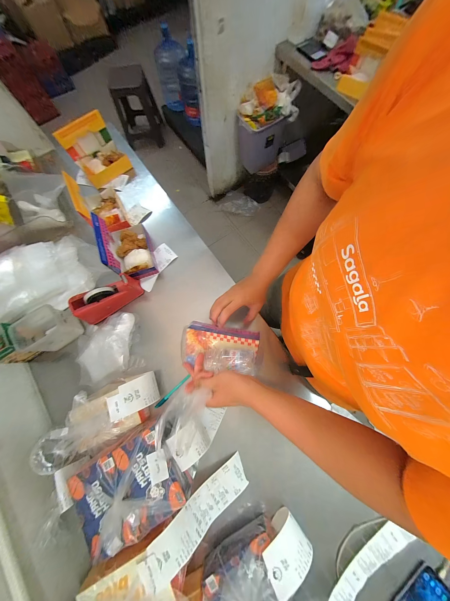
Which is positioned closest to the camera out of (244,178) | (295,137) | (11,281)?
(11,281)

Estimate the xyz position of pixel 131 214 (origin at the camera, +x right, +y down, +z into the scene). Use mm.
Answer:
(-365, -335, 777)

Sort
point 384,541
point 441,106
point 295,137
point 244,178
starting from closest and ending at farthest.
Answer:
1. point 441,106
2. point 384,541
3. point 295,137
4. point 244,178

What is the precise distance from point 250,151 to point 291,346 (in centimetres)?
138.4

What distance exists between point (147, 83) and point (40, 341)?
2.282m

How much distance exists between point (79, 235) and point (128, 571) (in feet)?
3.196

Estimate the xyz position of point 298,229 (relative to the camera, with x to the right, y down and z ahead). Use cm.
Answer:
(16.3, -15.7, 44.3)

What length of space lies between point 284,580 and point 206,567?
191 millimetres

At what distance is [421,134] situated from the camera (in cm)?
16.7

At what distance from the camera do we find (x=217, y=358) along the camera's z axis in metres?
0.456

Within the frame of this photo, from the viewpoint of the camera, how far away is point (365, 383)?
8.97 inches

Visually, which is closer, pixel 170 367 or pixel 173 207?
pixel 170 367

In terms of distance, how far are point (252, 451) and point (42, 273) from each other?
2.867ft

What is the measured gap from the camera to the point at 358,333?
23.1 cm

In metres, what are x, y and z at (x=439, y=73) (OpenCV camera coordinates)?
(0.162, -0.171, 0.150)

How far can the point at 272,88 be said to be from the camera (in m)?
1.098

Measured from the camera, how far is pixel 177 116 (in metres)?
1.819

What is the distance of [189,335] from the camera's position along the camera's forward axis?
48.5 cm

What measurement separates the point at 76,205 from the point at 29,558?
0.819 metres

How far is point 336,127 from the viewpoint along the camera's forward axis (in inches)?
54.85

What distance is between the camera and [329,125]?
135.1cm

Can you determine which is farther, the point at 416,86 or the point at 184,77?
the point at 184,77
